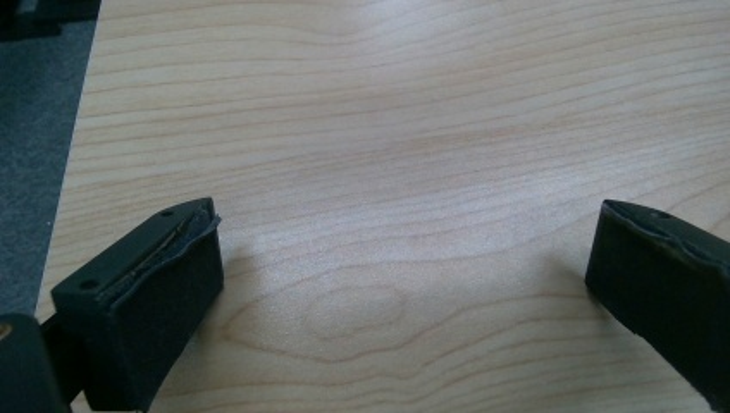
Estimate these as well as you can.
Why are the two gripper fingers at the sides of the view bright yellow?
They are black, not yellow.

What's the distance from my viewpoint to pixel <222, 308>? I need it in cm. Leave out the unit.
9.5

Relative to the camera, is the table at pixel <388, 172> farther off than pixel <197, 49>?
no

does pixel <262, 166> exceed 6 centimetres in distance from the camera
yes

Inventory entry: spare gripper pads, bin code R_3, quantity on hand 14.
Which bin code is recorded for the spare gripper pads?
The bin code recorded for the spare gripper pads is R_3.

Roughly how much farther back than pixel <309, 369> is pixel <591, 21>? I need it in cm. Leave out the unit.
4.5

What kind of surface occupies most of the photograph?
A pale wood-grain tabletop

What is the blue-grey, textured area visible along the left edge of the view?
The floor

